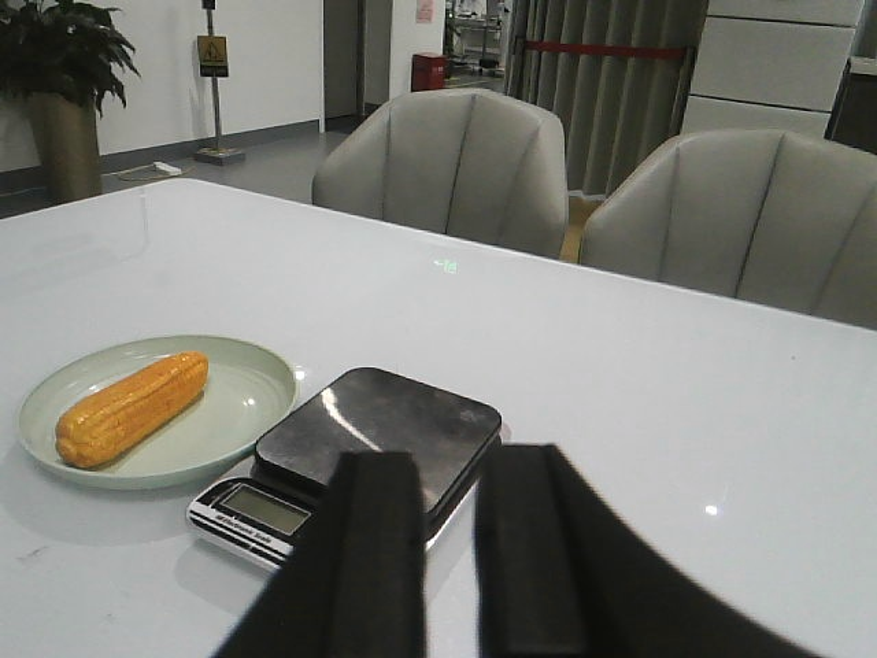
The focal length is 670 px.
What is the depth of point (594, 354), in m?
0.686
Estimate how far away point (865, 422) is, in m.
0.603
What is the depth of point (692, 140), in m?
1.121
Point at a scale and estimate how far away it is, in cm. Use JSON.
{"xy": [254, 510], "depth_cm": 41.7}
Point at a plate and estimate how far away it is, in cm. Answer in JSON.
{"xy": [248, 396], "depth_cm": 55.9}
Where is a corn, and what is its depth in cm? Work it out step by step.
Pixel: (117, 417)
Edge pixels: (57, 449), (206, 374)
Apparent size = sqrt((206 - 57)^2 + (449 - 374)^2) = 167 px
Physical size: about 11.9 cm
Distance = focal length * physical size / apparent size = 670 * 11.9 / 167 = 47.7 cm
